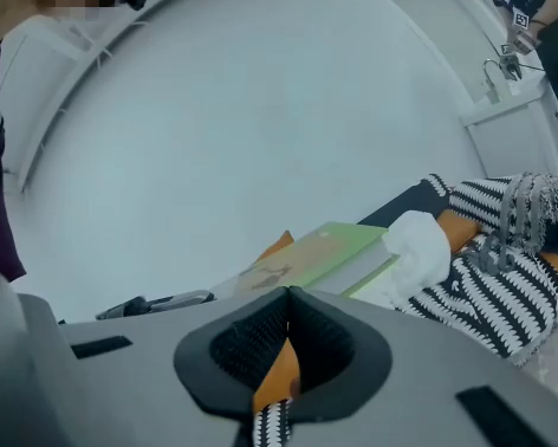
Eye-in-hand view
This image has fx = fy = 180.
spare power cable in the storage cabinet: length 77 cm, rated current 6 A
[request] what is distance of pixel x=185, y=207 to the camera
Use cm.
[reply] approximately 88.8 cm
[request] From this vantage point, how far off is pixel x=414, y=121, in cm?
[reply] approximately 69.9 cm
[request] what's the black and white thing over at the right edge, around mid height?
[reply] patterned fabric
[request] From the camera, how far is the white cloth at x=425, y=244, in cm?
[reply] approximately 55.3 cm
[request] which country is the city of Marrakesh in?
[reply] Morocco
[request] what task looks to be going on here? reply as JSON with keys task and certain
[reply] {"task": "possibly handling or tidying household items", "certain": false}
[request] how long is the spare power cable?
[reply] 77 cm
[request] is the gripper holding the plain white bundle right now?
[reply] no, it's not in the jaws
